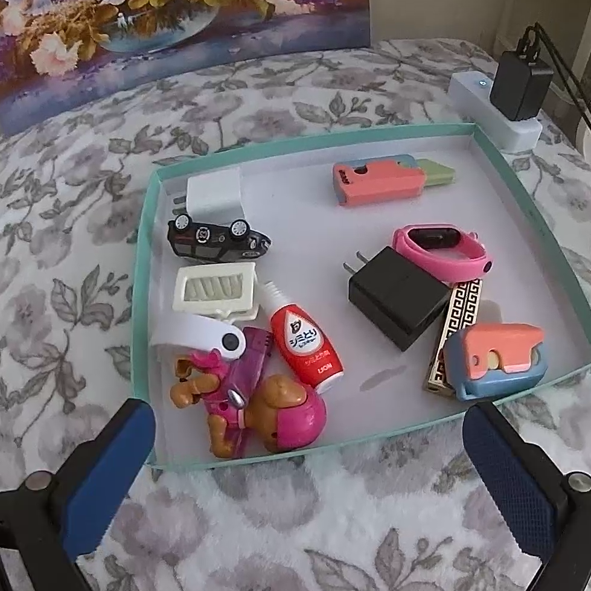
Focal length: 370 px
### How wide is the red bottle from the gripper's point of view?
Approx. 2.6 centimetres.

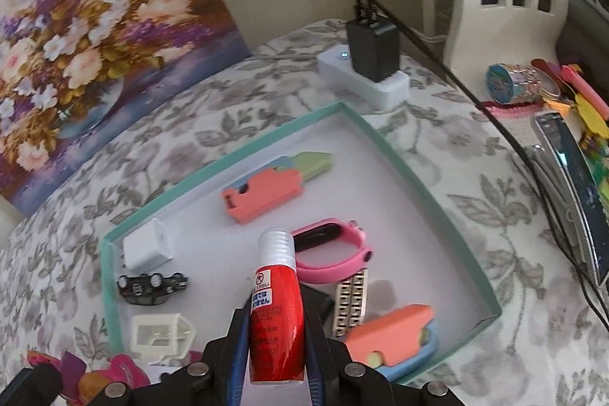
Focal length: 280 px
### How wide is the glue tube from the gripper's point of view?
Approx. 2.2 centimetres.

